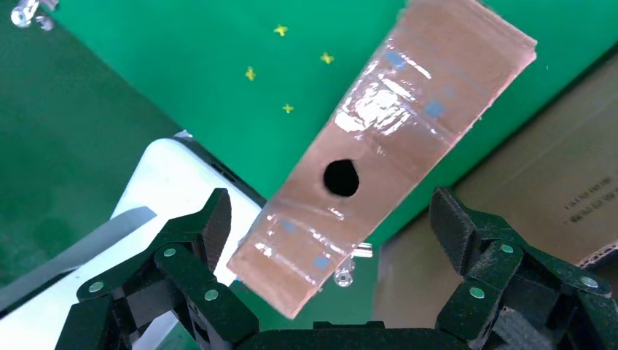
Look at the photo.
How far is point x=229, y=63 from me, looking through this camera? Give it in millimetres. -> Approximately 390 mm
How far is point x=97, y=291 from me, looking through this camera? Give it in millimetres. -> Approximately 86 mm
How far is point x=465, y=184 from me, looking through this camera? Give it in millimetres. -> Approximately 365 mm
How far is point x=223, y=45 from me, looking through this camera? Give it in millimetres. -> Approximately 382 mm
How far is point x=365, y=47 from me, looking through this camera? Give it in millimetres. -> Approximately 344 mm
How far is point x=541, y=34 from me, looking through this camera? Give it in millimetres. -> Approximately 300 mm
